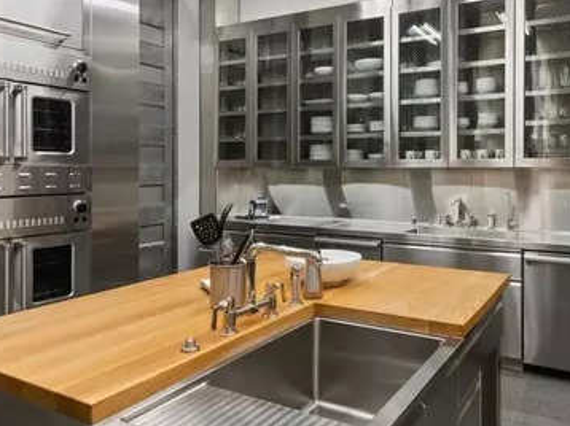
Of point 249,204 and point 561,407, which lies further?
point 249,204

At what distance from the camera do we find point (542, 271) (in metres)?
3.13

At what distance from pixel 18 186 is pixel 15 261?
38 centimetres

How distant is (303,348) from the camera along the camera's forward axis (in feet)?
5.53

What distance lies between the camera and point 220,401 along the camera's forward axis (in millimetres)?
1281

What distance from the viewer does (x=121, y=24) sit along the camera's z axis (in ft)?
10.8

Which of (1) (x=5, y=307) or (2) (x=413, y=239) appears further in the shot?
(2) (x=413, y=239)

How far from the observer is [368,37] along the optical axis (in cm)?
404

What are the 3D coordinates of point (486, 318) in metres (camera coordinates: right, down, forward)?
(0.71, 0.37, 1.80)

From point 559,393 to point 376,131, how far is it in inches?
86.0

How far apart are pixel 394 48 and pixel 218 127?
190 centimetres

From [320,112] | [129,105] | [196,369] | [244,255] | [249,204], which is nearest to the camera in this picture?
[196,369]

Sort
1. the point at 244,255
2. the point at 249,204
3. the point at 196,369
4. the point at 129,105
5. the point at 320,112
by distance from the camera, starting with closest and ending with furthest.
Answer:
the point at 196,369 → the point at 244,255 → the point at 129,105 → the point at 320,112 → the point at 249,204

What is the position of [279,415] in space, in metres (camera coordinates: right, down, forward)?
(-0.01, 0.47, 1.29)

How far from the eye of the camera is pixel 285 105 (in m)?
4.54

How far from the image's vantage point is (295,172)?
4899 millimetres

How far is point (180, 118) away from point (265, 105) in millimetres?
774

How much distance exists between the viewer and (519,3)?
3.26m

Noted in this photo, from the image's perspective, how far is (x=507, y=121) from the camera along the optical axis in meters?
3.38

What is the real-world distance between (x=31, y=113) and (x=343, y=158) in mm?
2224

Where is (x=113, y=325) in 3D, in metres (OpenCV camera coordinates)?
(-0.46, 0.30, 1.55)

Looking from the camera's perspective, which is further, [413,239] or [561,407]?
[413,239]

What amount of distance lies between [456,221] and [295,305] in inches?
104
